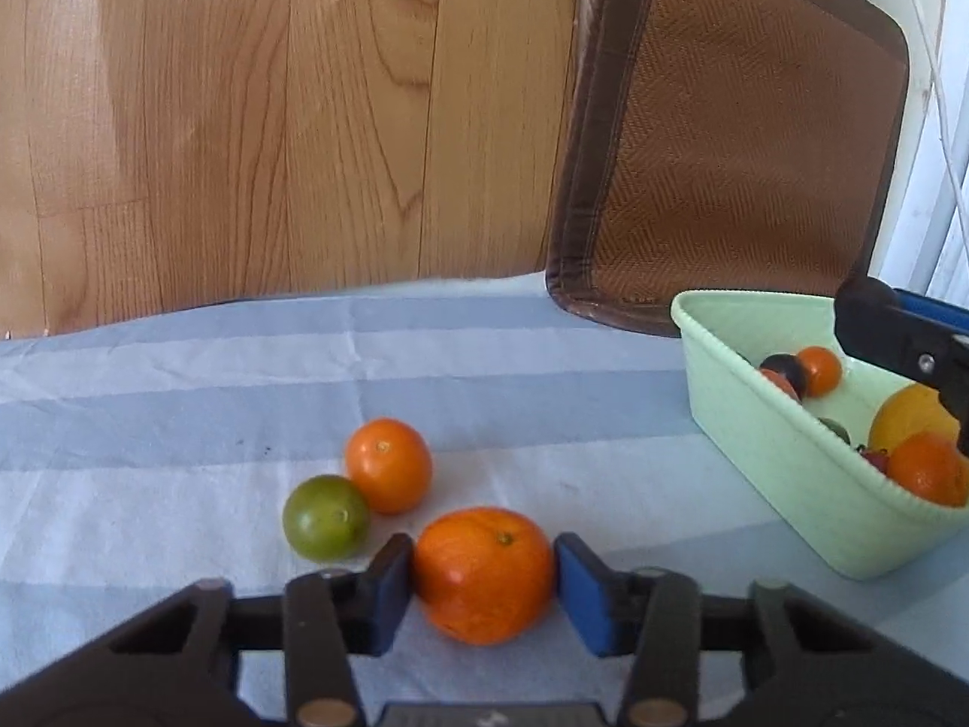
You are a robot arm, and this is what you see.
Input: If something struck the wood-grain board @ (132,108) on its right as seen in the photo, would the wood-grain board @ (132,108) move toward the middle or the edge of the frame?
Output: the edge
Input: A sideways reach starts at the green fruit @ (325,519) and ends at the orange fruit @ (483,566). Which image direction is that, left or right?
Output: right
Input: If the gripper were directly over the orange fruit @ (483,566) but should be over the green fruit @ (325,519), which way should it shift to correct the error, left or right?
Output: left
